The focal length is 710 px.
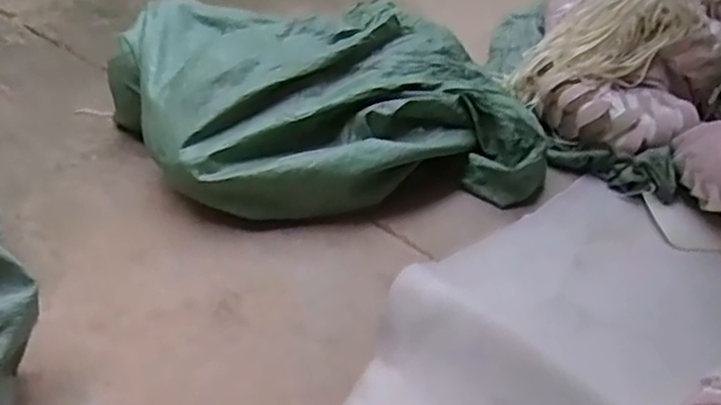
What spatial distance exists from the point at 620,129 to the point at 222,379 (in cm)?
109.4

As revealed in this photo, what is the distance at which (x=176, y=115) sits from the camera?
4.180ft

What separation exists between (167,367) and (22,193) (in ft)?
1.79

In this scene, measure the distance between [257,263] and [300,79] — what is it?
0.36m

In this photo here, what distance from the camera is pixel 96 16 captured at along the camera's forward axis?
201.8cm

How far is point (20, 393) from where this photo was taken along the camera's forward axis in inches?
37.42

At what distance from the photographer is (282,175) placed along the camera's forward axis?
48.52 inches

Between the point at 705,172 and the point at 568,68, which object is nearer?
the point at 705,172

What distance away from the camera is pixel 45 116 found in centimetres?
156.6

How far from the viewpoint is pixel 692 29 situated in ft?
5.40

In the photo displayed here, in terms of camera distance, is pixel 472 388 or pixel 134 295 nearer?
pixel 472 388

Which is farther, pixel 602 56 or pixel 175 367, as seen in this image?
pixel 602 56

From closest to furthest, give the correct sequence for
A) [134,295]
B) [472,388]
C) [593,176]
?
[472,388]
[134,295]
[593,176]

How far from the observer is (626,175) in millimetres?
1569

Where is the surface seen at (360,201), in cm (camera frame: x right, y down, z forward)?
(0.1, -0.2, 130.8)

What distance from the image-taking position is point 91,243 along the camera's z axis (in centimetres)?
125.5

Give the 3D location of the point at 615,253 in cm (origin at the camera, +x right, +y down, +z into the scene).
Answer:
(51.5, 10.4, 142.9)

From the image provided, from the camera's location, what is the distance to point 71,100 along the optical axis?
1.61 meters

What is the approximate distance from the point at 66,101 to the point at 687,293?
4.625 ft

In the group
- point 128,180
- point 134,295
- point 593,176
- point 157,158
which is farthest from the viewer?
point 593,176

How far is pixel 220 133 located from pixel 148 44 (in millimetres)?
279

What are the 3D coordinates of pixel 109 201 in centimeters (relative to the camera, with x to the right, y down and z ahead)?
(-47.4, -0.2, 133.8)

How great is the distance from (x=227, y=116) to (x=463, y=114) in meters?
0.50
